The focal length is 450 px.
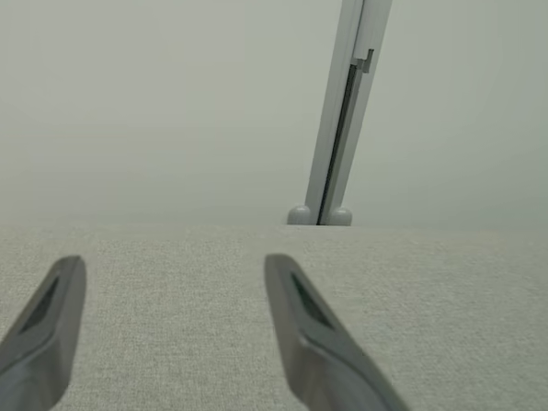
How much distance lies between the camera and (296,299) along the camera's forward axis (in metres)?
0.091

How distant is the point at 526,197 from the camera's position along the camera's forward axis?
0.903 m

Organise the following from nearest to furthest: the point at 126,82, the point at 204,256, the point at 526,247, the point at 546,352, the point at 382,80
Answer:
1. the point at 546,352
2. the point at 204,256
3. the point at 526,247
4. the point at 126,82
5. the point at 382,80

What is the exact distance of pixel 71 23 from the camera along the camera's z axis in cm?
63.0

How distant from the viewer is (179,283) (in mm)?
352

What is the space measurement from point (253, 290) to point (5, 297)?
7.52 inches

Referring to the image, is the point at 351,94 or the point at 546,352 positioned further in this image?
the point at 351,94

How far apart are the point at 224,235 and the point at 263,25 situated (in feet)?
1.258

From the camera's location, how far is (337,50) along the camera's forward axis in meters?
0.727

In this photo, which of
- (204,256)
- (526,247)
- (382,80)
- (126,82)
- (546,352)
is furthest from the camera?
(382,80)

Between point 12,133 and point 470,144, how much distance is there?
2.492ft

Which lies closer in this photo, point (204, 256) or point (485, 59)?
point (204, 256)

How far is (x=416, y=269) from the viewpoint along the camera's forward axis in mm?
420

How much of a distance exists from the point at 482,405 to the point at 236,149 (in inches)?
22.10

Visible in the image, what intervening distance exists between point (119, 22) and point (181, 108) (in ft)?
0.507

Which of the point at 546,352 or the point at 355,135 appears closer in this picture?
the point at 546,352

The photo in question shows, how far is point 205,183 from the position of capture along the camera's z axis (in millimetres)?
781

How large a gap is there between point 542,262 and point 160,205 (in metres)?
0.551

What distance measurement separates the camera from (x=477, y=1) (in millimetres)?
728

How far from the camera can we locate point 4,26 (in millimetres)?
611

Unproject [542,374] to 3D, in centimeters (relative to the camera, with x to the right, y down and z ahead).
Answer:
(16.8, 10.8, 31.1)

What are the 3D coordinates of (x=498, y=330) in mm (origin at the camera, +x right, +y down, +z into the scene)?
(157, 90, 348)

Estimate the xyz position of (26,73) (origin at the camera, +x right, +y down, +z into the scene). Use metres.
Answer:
(-0.375, -0.205, 0.644)
